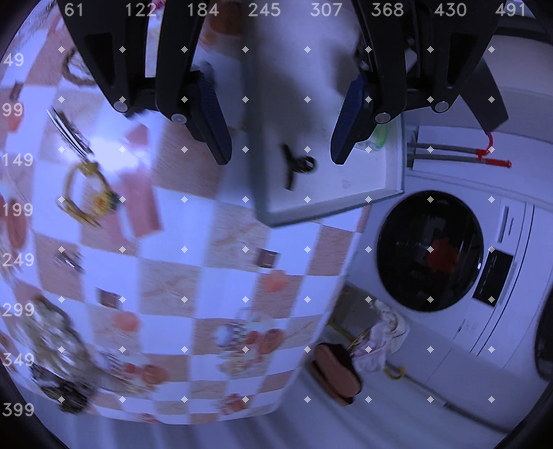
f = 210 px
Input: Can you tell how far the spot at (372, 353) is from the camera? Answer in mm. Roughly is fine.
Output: 601 millimetres
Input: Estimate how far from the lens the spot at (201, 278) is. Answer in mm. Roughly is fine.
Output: 193 millimetres
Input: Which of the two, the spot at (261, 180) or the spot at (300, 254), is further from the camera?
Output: the spot at (300, 254)
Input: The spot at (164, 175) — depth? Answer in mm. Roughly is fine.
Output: 156 millimetres
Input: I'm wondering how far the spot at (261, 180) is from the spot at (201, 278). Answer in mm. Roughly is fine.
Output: 113 millimetres
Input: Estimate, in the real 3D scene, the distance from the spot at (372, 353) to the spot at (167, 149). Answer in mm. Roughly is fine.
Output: 836 millimetres
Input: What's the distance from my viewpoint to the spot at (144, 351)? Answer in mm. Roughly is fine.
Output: 172 millimetres
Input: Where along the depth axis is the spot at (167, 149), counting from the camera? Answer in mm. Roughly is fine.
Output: 152 millimetres
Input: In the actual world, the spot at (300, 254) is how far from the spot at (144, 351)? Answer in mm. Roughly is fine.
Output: 229 millimetres
